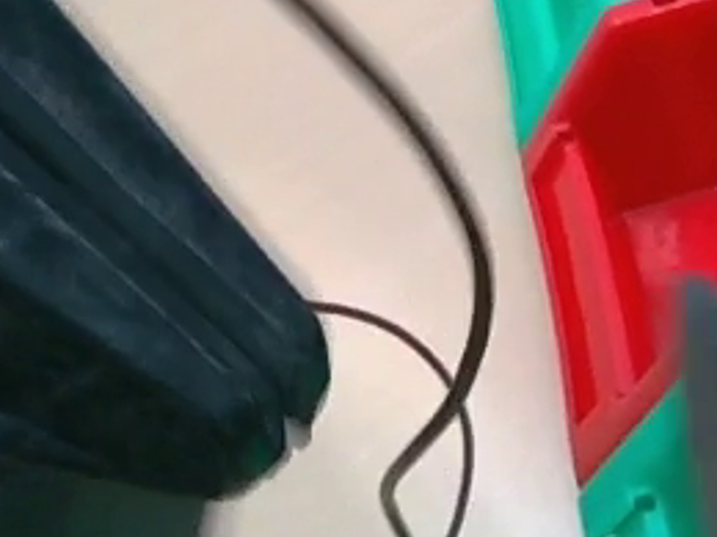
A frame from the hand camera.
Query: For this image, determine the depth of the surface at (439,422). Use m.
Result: 0.333 meters, roughly.
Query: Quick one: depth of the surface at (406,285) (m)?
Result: I'd estimate 0.373 meters.
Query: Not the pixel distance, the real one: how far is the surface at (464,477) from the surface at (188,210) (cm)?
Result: Around 24.7 centimeters, point to point.
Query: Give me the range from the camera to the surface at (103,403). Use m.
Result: 0.082 meters.
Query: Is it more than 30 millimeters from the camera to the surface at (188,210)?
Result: Yes
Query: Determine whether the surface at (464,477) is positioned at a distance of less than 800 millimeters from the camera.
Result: Yes
